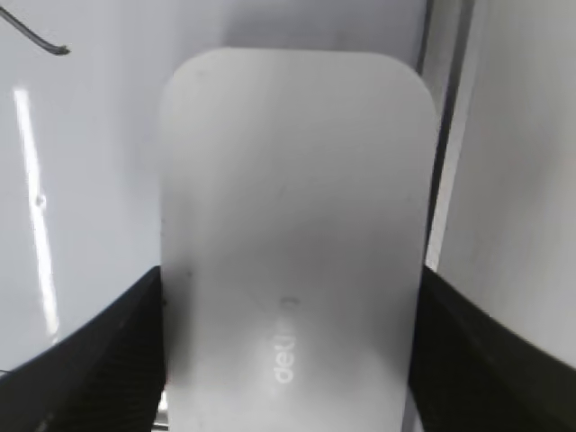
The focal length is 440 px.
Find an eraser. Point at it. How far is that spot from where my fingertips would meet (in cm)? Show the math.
Where the fingertips would meet: at (285, 292), depth ≈ 12.1 cm
Eraser: at (288, 224), depth ≈ 10.3 cm
Ahead = object depth - fingertip depth = 10.3 - 12.1 = -1.8 cm
Right of the fingertips ≈ 0.1 cm
Down from the fingertips ≈ -2.0 cm
Straight-line distance = √(ahead² + right² + down²) = √((-1.8)² + 0.1² + (-2.0)²) = 2.7 cm
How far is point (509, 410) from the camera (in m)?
0.063
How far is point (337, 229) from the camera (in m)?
0.103
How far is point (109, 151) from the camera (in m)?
0.159
